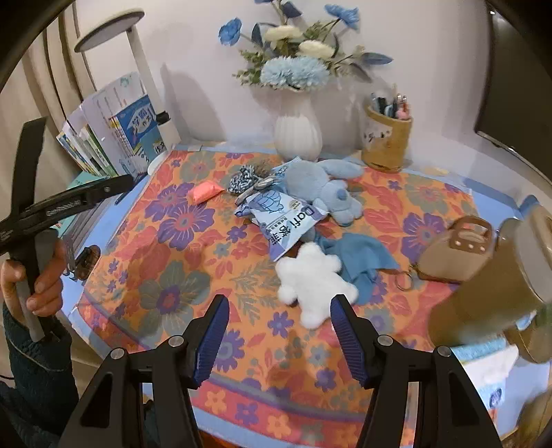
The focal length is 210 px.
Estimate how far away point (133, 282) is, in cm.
29.2
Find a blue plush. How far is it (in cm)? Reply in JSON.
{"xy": [320, 187], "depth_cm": 30.9}
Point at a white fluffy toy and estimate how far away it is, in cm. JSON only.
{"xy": [312, 284], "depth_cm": 22.9}
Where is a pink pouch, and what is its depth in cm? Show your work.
Location: (205, 191)
Endpoints: (191, 198), (218, 184)
Size in the image = sqrt((218 - 191)**2 + (198 - 184)**2) = 30 px
Physical size ~ 5.4 cm
Distance = focal length * physical size / size in the image = 210 * 5.4 / 30 = 37.8 cm
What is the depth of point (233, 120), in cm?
46.7
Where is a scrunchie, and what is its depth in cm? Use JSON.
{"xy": [243, 181], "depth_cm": 34.7}
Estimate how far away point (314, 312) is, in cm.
22.0
